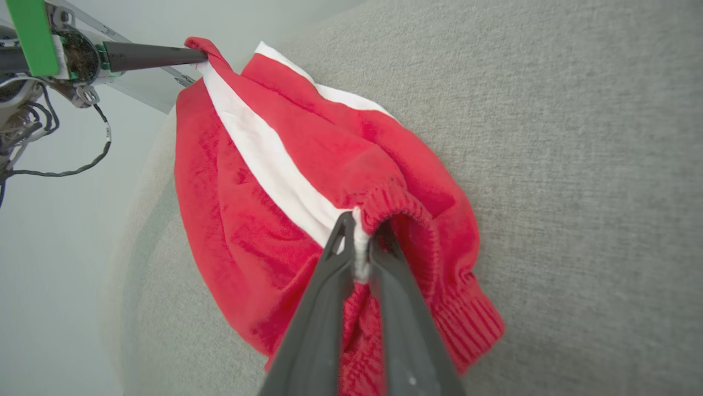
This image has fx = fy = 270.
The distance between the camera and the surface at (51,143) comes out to 27.6 inches.
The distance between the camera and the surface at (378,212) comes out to 3.5 inches.
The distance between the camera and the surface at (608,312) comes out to 3.3 inches.
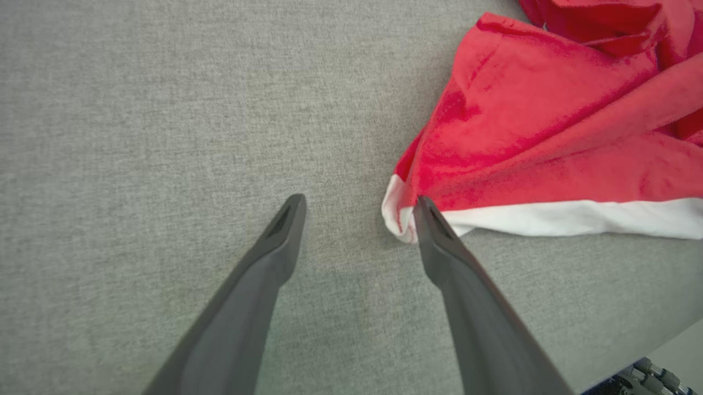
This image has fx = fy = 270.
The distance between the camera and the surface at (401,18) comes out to 6.2 inches.
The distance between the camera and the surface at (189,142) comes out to 4.5 inches.
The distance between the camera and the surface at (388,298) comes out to 4.7 inches.
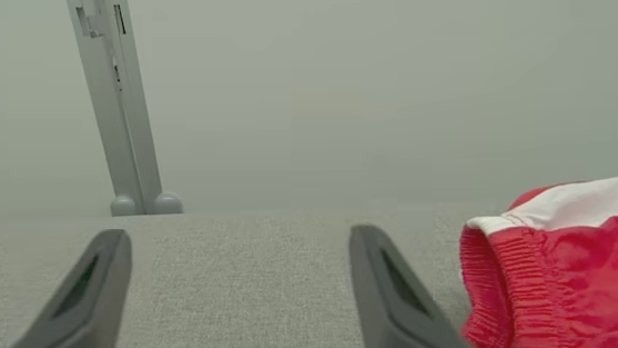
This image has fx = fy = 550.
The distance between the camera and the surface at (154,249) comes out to 15.7 inches.
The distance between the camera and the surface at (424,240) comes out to 15.9 inches.
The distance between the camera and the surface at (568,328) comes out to 8.5 inches.
